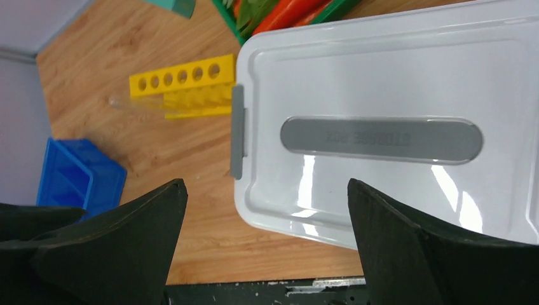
Tell me whether the jaws would still fall short of the yellow holed rack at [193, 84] once pushed 520 mm along their axis.
(a) Yes
(b) No
Answer:
(b)
side-to-side offset of the yellow holed rack from fingertips
(a) right 107 mm
(b) left 107 mm
Answer:
(b)
